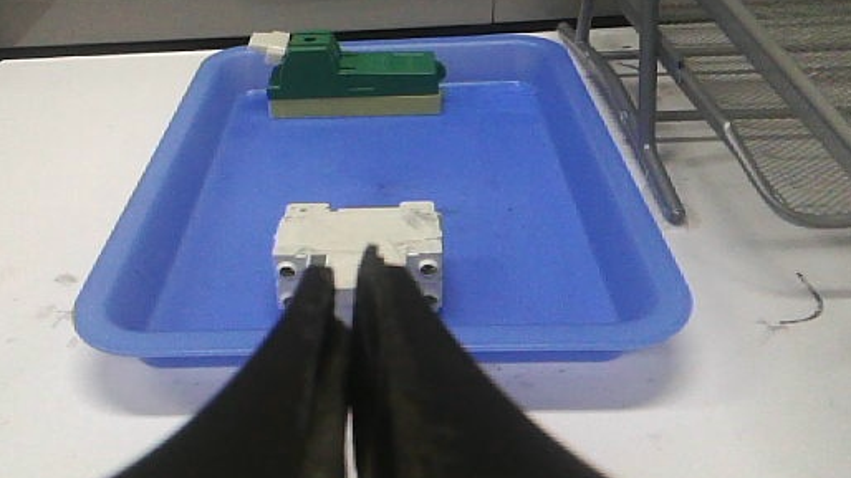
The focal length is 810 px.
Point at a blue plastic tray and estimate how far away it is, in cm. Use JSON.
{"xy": [562, 270], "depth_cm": 39.4}
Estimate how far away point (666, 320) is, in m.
0.32
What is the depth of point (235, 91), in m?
0.58
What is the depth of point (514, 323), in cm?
36.5
